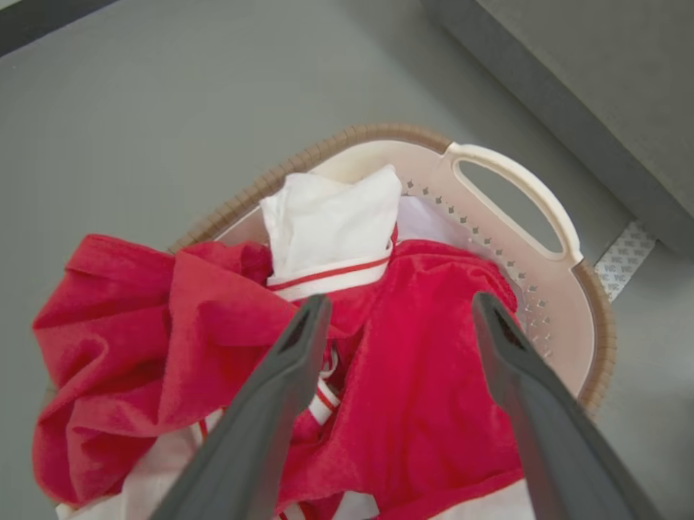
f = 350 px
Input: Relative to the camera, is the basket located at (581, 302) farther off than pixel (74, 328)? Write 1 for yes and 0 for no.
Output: 1
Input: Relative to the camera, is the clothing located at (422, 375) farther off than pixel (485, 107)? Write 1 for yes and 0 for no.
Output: 0
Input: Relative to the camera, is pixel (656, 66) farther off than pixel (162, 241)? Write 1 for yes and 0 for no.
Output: 0
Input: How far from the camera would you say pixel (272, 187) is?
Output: 8.9 inches
